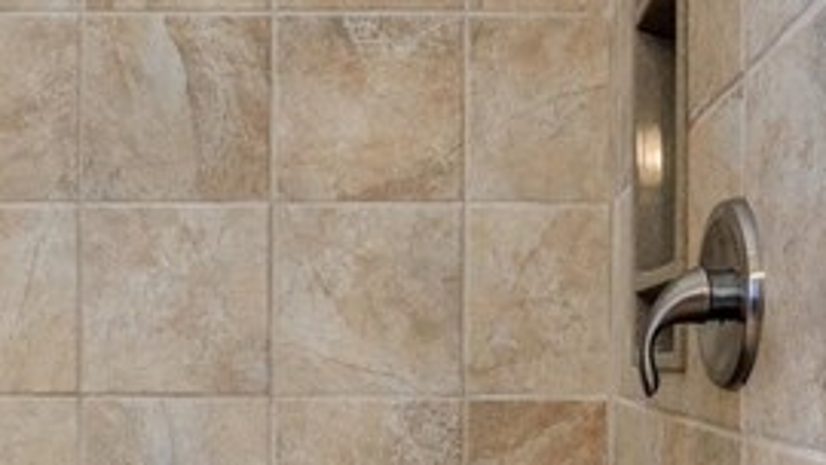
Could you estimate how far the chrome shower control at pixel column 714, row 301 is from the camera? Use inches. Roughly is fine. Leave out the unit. 36
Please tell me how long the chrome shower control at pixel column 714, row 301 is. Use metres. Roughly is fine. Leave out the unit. 0.15
